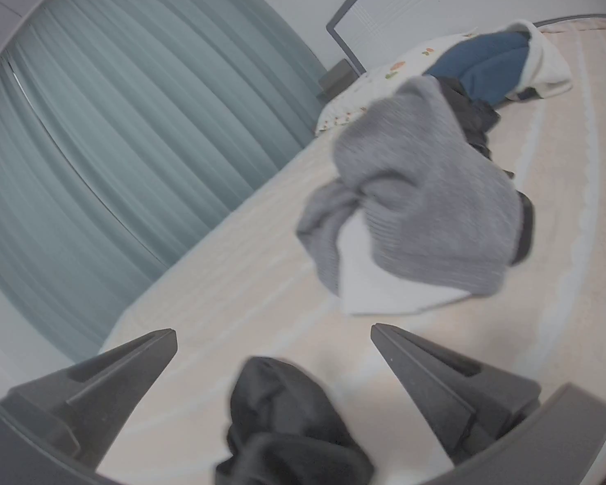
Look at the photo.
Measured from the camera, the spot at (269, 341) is 0.208 metres away.
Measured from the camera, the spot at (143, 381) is 0.057 metres away.
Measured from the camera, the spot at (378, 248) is 0.138 metres away.
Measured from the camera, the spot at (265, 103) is 1.134 metres away.
